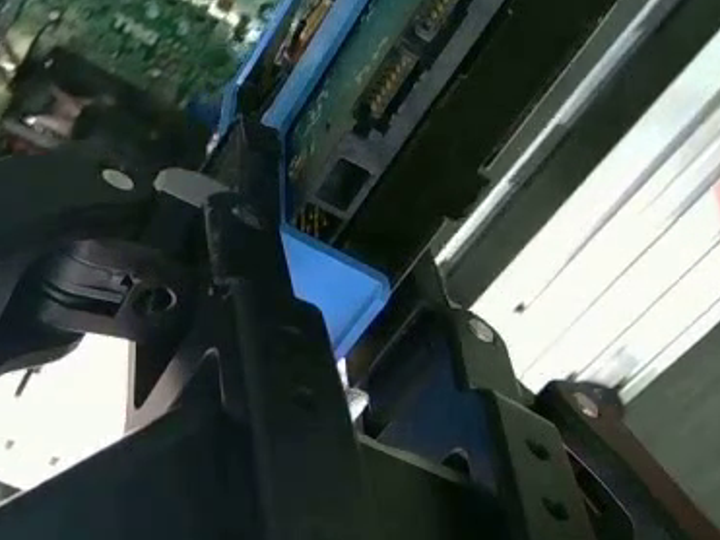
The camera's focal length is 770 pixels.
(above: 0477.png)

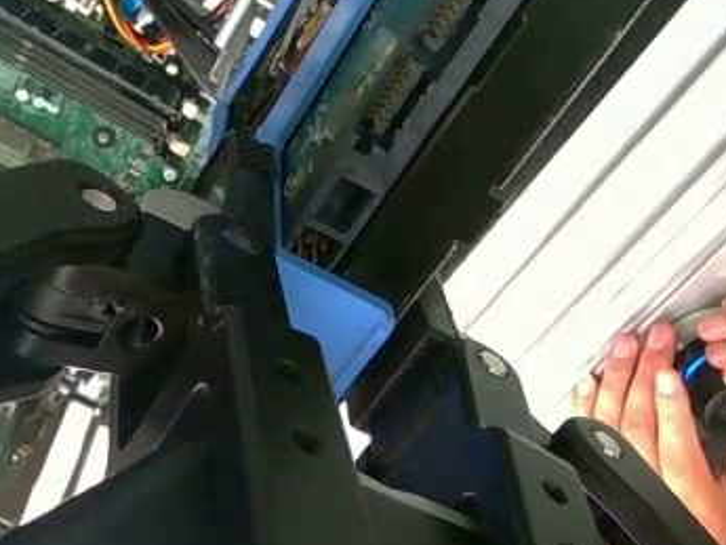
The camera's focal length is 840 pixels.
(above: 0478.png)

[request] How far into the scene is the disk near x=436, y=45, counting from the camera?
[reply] roughly 0.116m
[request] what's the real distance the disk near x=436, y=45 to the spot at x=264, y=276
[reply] roughly 0.039m
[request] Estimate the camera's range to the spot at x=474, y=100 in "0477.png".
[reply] roughly 0.120m
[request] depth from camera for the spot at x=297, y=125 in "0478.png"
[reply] roughly 0.150m
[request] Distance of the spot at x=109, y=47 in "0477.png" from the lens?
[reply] roughly 0.428m
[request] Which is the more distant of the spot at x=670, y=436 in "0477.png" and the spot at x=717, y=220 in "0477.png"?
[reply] the spot at x=670, y=436 in "0477.png"
